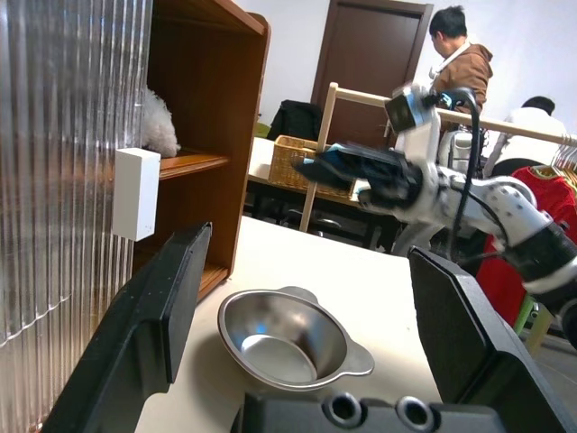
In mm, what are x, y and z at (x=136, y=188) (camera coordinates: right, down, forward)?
(-98, -18, 230)

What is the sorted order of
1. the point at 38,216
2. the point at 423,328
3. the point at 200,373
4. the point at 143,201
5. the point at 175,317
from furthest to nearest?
the point at 200,373, the point at 143,201, the point at 38,216, the point at 423,328, the point at 175,317

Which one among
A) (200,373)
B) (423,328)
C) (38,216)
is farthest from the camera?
(200,373)

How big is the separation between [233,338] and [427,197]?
0.240 m

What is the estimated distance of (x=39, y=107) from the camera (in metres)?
0.170

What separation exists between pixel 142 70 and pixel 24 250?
0.131 m

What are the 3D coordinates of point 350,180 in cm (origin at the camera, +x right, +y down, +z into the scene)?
(6.0, -3.5, 34.3)

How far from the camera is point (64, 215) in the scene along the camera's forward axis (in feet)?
0.658

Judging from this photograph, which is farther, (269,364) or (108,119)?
(269,364)

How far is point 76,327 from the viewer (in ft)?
0.762

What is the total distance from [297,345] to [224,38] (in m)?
0.352

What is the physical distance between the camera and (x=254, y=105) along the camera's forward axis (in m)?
0.412

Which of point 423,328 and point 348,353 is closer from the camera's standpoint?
point 423,328

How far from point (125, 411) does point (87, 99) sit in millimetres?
183

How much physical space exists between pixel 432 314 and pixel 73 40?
0.672ft

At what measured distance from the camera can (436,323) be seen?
3.58 inches

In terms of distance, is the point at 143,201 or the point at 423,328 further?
the point at 143,201

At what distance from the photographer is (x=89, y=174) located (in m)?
0.211

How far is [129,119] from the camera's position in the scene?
0.232 metres

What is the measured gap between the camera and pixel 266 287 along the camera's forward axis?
49.9 cm

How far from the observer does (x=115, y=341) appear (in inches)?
2.53

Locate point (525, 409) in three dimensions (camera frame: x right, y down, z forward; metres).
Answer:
(0.044, 0.036, 0.065)

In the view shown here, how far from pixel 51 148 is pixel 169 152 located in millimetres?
182
